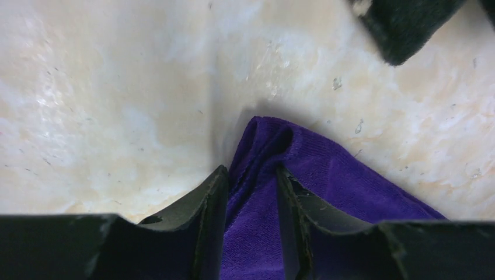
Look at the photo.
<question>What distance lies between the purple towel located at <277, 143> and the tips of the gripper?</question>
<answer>24 mm.</answer>
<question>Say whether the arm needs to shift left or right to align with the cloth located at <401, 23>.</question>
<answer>Right.</answer>
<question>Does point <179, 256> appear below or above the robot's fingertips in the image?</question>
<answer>Below.</answer>
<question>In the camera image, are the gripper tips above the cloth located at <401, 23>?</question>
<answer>No.</answer>
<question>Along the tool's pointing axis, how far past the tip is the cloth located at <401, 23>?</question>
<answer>47 mm.</answer>
